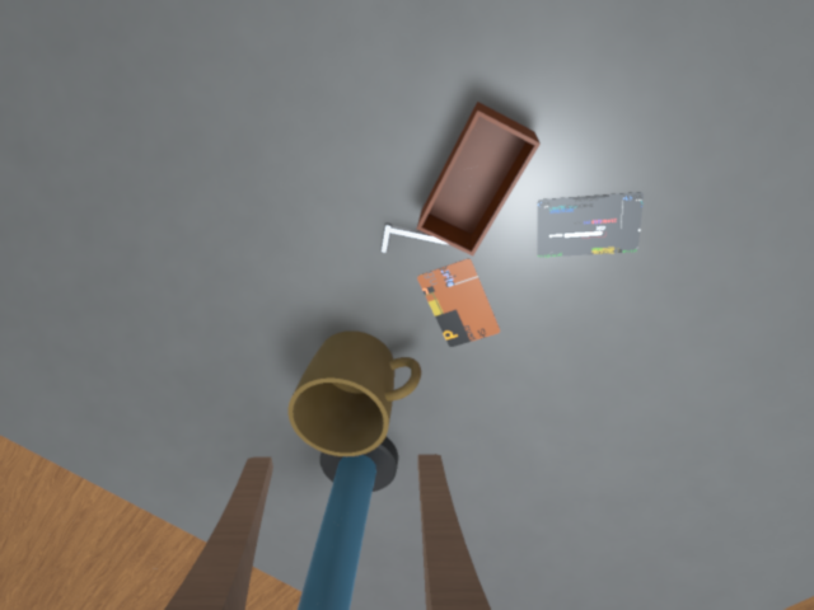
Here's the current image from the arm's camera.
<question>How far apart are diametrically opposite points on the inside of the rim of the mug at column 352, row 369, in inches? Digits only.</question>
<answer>3.3</answer>
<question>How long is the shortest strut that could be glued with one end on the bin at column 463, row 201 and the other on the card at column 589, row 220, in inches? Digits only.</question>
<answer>1.3</answer>
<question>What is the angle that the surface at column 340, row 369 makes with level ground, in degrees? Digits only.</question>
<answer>89</answer>
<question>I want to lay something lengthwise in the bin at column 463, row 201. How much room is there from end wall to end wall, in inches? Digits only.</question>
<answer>3.8</answer>
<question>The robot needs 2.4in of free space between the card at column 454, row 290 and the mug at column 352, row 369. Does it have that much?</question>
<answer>No</answer>
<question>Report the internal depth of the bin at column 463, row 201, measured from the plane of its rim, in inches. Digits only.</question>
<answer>1.5</answer>
